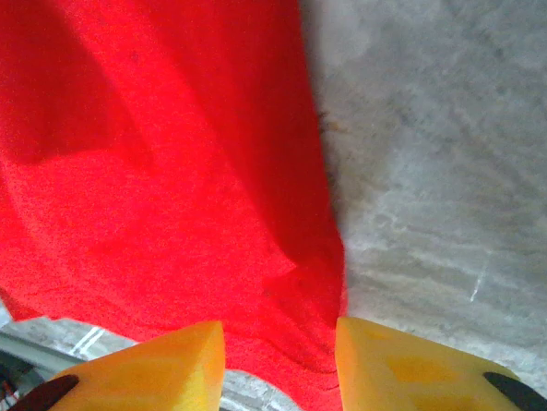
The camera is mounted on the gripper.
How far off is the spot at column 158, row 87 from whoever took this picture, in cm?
Approx. 8.1 centimetres
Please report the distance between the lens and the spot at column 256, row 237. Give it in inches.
Approx. 3.8 inches
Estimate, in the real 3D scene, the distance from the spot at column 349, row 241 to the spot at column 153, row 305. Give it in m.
Approx. 0.080 metres
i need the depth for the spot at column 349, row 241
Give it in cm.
Approx. 8.8 centimetres
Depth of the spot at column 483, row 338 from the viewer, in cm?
Approx. 8.7 centimetres
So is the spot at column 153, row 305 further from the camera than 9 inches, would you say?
No
